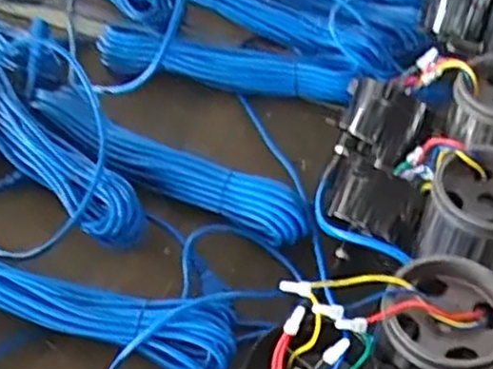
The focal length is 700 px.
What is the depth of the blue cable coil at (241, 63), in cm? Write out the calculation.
Opposite edges: (97, 48), (348, 87)
True size ≈ 31.9 cm
Size in the image = √((348 − 97)² + (87 − 48)²) = 254 px
Depth = focal length × true size ÷ size in the image = 700 × 31.9 ÷ 254 = 87.9 cm
